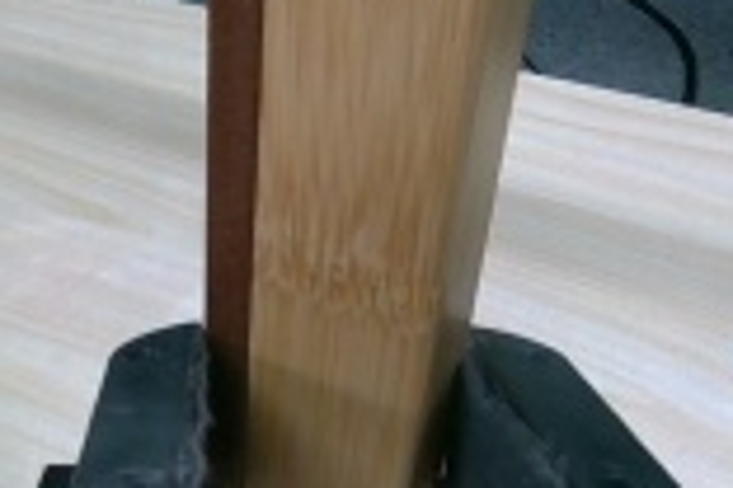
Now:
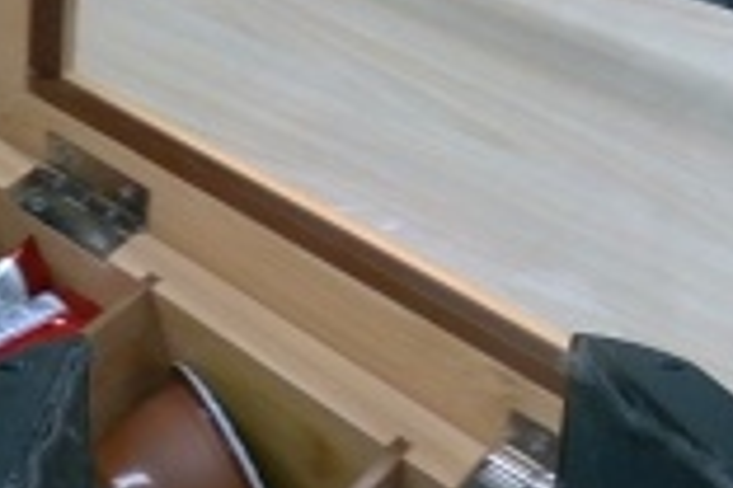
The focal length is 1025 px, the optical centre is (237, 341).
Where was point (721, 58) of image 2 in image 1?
hidden
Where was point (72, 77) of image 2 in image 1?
out of view
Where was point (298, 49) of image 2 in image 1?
out of view
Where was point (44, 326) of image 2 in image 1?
out of view
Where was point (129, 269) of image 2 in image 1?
out of view
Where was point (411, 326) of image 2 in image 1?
out of view
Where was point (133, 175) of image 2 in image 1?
out of view
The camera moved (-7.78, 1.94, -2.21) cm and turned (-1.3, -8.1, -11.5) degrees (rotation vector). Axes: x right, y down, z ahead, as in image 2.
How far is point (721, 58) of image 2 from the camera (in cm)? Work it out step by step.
Match in image 1: hidden, so can't triangulate
Depth by eye ≈ 37.2 cm
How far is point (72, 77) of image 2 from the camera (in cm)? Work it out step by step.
Match in image 1: out of view, so can't triangulate
Depth by eye ≈ 25.2 cm
